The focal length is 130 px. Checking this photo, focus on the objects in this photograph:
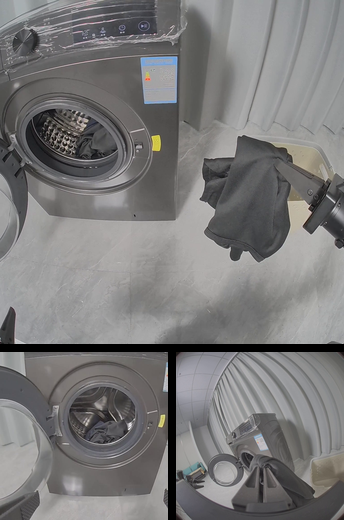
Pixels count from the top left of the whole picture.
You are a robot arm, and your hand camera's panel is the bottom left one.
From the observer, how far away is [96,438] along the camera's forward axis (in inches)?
27.58

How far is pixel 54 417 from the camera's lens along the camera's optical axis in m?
0.539

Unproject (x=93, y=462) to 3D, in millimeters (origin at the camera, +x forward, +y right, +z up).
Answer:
(627, 45, -125)

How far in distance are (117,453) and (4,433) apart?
1083 mm

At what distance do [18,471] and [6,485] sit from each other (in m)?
0.144

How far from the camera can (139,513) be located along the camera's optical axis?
25.06 inches

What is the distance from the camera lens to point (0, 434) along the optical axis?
1171mm

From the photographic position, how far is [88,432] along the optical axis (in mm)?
806

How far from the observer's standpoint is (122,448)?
1.902 ft

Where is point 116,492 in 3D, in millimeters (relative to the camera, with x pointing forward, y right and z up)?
(716, 176, -321)

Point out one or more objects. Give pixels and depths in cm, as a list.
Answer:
- machine [103, 408]: 79.8 cm

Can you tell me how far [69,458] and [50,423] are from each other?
0.676ft

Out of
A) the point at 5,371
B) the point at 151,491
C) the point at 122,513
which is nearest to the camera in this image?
the point at 5,371

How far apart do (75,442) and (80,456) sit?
7.6 centimetres

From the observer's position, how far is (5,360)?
89.2 cm

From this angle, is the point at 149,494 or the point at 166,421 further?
the point at 149,494

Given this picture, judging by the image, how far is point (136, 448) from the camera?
0.571 m
